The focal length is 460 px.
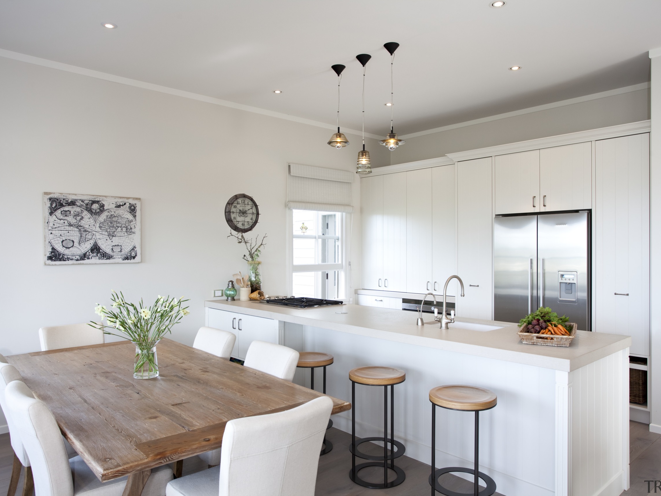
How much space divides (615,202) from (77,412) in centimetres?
399

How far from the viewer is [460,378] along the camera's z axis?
106 inches

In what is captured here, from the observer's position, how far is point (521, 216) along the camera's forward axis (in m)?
4.24

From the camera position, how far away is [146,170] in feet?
13.3

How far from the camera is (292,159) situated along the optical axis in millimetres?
5148

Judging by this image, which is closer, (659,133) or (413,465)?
(413,465)

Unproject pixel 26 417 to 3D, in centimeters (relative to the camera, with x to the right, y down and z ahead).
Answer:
(-99, 55, 150)

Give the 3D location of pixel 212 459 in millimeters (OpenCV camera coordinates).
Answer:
(-672, 1201, 2600)

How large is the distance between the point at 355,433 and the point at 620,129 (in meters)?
3.19

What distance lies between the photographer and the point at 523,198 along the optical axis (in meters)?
4.27

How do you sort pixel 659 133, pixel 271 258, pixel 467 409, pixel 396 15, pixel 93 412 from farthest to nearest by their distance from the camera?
1. pixel 271 258
2. pixel 659 133
3. pixel 396 15
4. pixel 467 409
5. pixel 93 412

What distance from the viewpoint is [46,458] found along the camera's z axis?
5.00 feet

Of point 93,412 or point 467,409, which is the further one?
point 467,409

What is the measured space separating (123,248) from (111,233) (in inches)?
6.4

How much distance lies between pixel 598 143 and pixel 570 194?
46cm

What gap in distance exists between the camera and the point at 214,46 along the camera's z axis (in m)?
3.28

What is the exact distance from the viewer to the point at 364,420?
3317 millimetres

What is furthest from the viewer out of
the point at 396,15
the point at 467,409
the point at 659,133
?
the point at 659,133

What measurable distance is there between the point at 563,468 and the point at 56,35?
3968 millimetres

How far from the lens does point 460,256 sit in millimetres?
4737

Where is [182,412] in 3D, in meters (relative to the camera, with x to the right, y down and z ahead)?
(-0.57, 0.63, 1.76)

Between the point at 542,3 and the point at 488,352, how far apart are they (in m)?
2.05

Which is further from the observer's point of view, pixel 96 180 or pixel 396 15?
pixel 96 180
